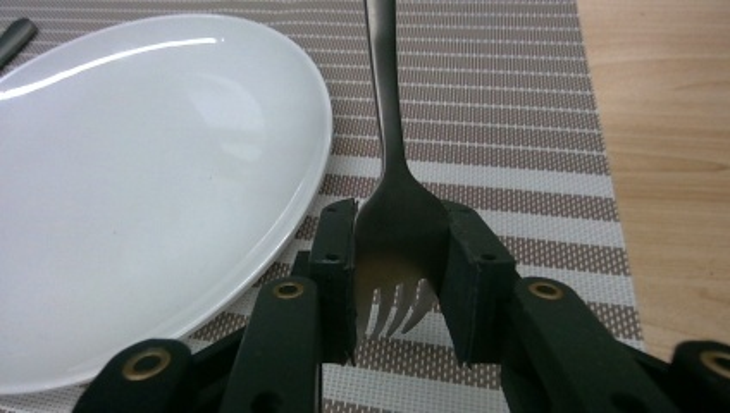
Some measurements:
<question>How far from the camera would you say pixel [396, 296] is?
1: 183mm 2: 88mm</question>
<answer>2: 88mm</answer>
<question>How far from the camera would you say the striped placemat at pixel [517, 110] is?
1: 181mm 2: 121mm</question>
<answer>1: 181mm</answer>
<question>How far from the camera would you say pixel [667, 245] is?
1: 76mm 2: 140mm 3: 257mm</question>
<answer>2: 140mm</answer>
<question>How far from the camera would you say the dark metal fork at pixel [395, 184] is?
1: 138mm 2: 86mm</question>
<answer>2: 86mm</answer>
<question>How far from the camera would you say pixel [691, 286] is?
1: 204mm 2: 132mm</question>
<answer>2: 132mm</answer>
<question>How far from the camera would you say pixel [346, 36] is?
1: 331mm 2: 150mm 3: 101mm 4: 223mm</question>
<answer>4: 223mm</answer>
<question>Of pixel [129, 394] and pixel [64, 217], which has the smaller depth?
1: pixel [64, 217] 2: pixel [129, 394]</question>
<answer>2: pixel [129, 394]</answer>
